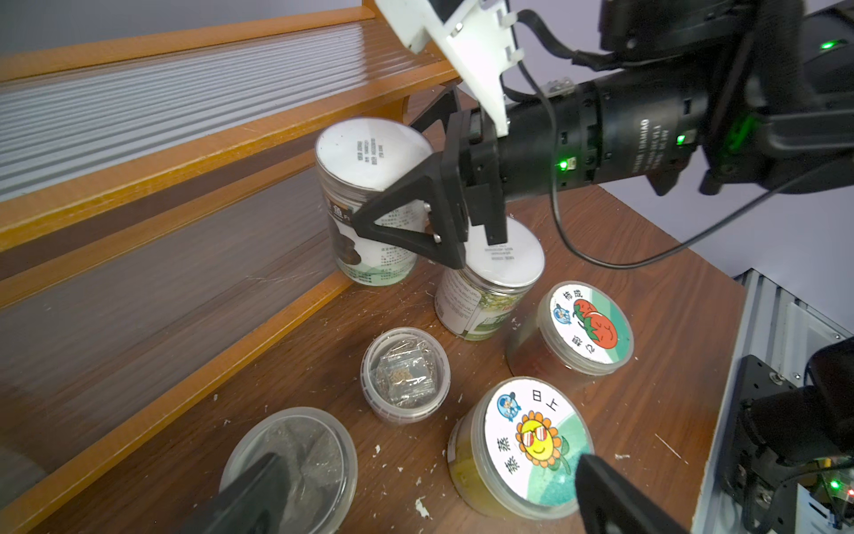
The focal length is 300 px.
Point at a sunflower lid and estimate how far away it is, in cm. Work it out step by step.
Pixel: (535, 429)
Endpoints: (516, 495), (554, 388)
Size in pixels = √((554 − 516)² + (495 − 388)²) = 114 px
Real size ≈ 7.3 cm
Depth = focal length × real size / size in pixels = 300 × 7.3 / 114 = 19.2 cm
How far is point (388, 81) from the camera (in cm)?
26.5
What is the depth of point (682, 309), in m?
0.426
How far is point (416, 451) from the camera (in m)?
0.263
